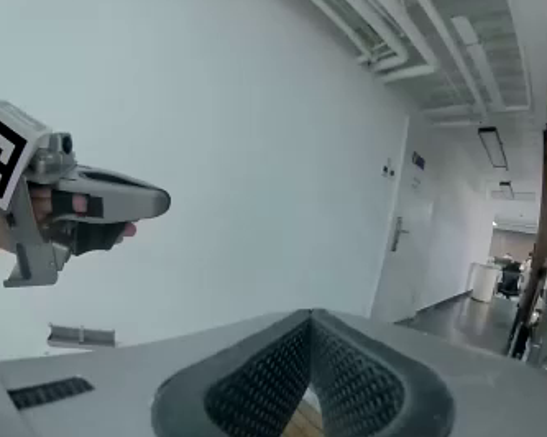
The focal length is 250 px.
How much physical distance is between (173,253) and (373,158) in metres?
1.62

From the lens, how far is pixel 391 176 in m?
2.06

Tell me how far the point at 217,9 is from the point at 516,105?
2.63m

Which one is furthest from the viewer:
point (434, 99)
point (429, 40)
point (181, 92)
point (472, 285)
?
point (472, 285)

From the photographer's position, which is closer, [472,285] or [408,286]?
[408,286]

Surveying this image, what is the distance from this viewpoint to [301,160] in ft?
4.86

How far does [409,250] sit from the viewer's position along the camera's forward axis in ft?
7.96

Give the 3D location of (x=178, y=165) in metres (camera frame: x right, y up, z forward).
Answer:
(-0.442, 0.238, 1.104)

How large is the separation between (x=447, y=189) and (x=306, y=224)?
257.6 centimetres

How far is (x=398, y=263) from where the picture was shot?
2314 mm

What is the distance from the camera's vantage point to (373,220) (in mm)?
1982

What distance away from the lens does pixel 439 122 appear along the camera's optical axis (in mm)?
2348

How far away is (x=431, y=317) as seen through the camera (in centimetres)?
283.1

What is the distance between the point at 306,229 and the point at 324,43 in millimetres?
1293

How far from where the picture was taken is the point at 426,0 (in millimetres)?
926

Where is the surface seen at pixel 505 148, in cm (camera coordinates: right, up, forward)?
(346.2, 98.6, 267.1)

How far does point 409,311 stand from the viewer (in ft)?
8.76

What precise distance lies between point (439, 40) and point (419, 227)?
193.2 centimetres

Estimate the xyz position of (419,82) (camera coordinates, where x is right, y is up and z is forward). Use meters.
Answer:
(1.516, 1.419, 2.084)

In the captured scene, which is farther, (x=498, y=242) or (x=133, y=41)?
(x=498, y=242)

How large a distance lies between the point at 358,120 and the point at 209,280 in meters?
1.51

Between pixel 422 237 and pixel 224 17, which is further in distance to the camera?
pixel 422 237

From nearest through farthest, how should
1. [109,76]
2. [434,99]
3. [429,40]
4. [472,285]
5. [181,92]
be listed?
[109,76] < [181,92] < [429,40] < [434,99] < [472,285]
